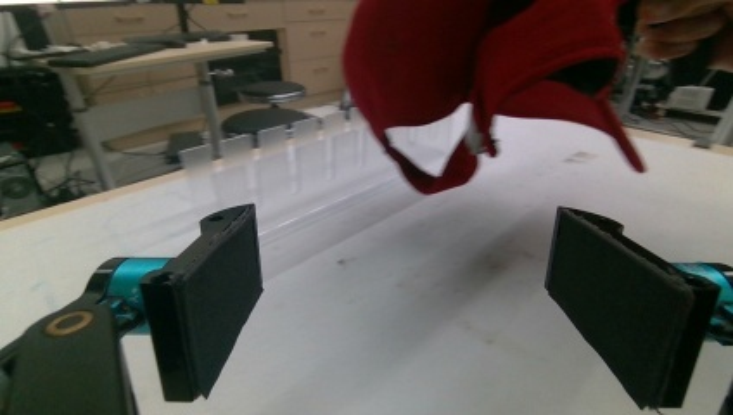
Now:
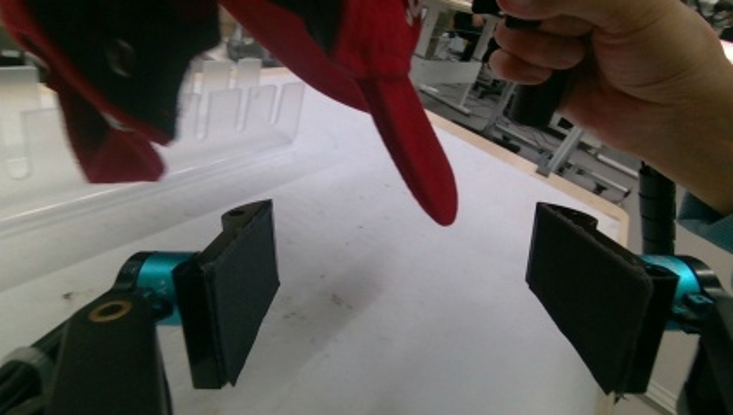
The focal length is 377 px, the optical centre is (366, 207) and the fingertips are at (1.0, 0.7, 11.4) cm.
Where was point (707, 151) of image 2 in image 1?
out of view
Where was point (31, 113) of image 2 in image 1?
[302, 150]
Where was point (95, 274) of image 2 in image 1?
[351, 249]
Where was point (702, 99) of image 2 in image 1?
out of view
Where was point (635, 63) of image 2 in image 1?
out of view
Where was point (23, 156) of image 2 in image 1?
[295, 181]
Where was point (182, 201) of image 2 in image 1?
[386, 202]
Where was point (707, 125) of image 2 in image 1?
out of view
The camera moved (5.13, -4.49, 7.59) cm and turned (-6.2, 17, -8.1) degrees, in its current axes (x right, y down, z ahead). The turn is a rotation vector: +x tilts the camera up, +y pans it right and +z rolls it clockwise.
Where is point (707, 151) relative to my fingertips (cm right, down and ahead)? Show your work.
Same point in image 1: out of view, so can't triangulate
Depth ≈ 18.0 cm
Right of the camera ≈ 16.5 cm
Down from the camera ≈ -2.7 cm
From the fingertips = (right, down, depth) - fingertips = (16.5, -2.7, 18.0) - (1.0, 0.7, 11.4) = (15.5, -3.4, 6.6) cm
If I closed now, would that point be between the fingertips? no
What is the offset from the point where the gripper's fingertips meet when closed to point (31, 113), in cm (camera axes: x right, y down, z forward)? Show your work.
Same point in image 1: (302, 150)
Lens distortion: small
Without the rotation = (302, 150) rotated by (6.2, -17, 8.1) degrees = (187, 81)
Disparity in x = 187 - 31 = 156 px
Pixels from centre = 187 - 366 = -179 px
Depth = (focal length × move right - pixels from centre × move ahead) / disparity = (377 × 5.13 - (-179) × 7.59) / 156 = (1934.01 - (-1358.61)) / 156 = 3292.62 / 156 = 21.1 cm
Right of the camera ≈ -19.0 cm
Down from the camera ≈ -5.4 cm
From the fingertips = (right, down, depth) - fingertips = (-19.0, -5.4, 21.1) - (1.0, 0.7, 11.4) = (-20.0, -6.1, 9.7) cm
If I closed now, would that point be between the fingertips? no
